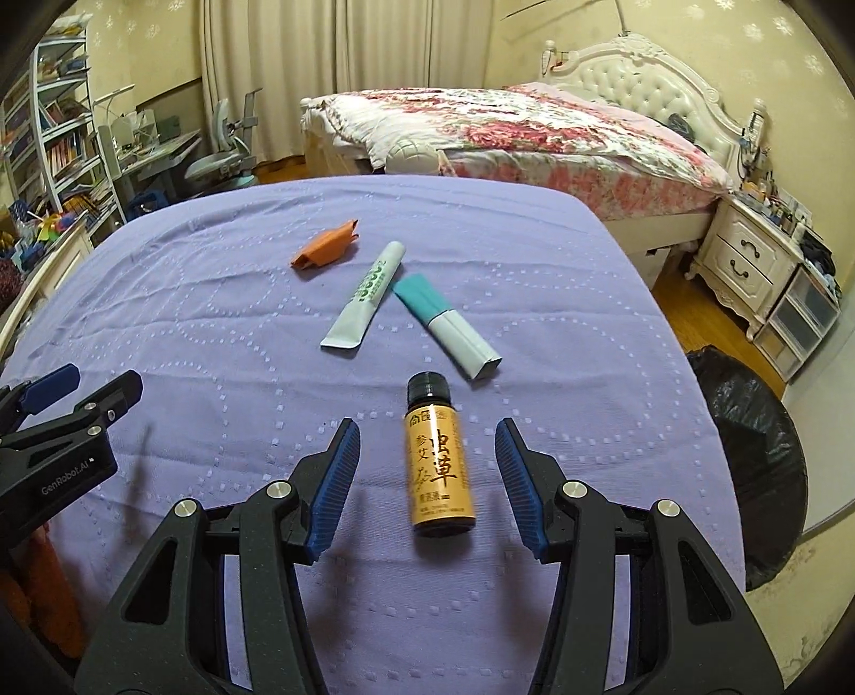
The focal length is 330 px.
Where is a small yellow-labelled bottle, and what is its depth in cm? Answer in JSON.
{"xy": [441, 498], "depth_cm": 10.8}
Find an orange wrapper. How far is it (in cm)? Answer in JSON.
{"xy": [327, 247], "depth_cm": 23.2}
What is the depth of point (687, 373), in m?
0.17
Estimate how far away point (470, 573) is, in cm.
10.6
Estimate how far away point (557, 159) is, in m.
0.62
